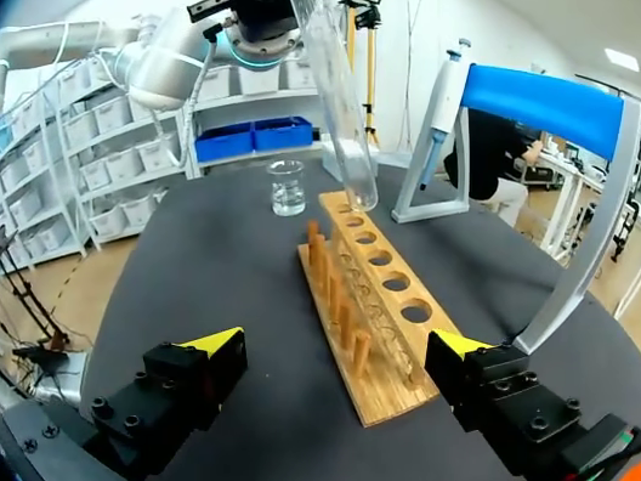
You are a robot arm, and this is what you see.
[INFO] closest to lens, pixel (480, 276) or pixel (364, 34): pixel (480, 276)
[INFO] camera depth of pixel (463, 318) (inches): 9
[INFO] closer to viewer pixel (361, 98) vs pixel (230, 312): pixel (230, 312)
